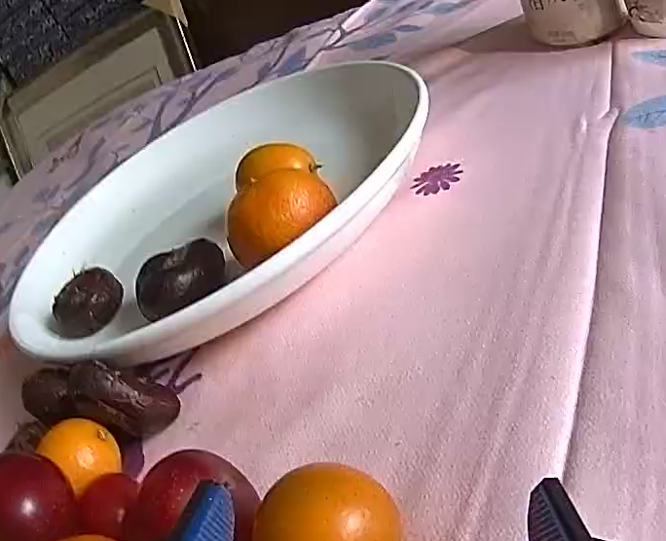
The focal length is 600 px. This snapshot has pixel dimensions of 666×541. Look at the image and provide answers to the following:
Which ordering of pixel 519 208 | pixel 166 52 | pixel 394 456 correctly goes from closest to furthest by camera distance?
pixel 394 456, pixel 519 208, pixel 166 52

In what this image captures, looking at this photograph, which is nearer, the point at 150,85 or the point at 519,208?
the point at 519,208

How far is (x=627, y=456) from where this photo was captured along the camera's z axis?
13.4 centimetres

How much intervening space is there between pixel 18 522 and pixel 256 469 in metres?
0.081

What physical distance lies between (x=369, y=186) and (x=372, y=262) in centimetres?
3.7

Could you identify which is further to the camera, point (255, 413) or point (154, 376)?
point (154, 376)

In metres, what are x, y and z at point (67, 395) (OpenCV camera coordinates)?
(-0.104, 0.046, 0.213)

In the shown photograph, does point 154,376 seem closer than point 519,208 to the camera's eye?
No

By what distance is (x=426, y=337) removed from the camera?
20.4 cm

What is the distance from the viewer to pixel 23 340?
26.3 centimetres

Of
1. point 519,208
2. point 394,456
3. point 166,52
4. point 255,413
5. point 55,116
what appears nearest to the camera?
point 394,456

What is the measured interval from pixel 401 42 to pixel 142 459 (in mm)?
374

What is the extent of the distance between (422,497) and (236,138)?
309 mm

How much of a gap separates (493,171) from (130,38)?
121.1 centimetres

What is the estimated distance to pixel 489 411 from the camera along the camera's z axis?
0.549 feet

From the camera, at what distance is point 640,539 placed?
11.6cm

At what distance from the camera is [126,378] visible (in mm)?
215

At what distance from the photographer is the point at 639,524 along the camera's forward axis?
11.9 centimetres

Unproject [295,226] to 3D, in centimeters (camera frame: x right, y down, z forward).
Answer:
(-1.4, -1.7, 22.4)

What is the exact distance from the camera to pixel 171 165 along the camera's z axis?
1.357 ft

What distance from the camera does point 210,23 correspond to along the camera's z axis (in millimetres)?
1226

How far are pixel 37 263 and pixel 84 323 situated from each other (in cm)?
9.4

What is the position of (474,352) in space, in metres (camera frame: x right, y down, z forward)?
(0.046, 0.026, 0.188)
